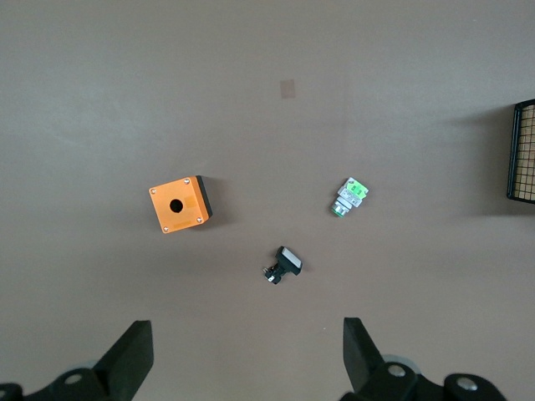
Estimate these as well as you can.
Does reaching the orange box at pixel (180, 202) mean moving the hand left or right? left
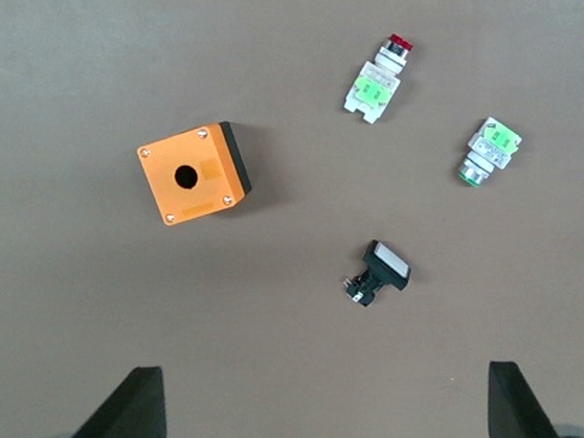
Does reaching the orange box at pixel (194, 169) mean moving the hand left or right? left
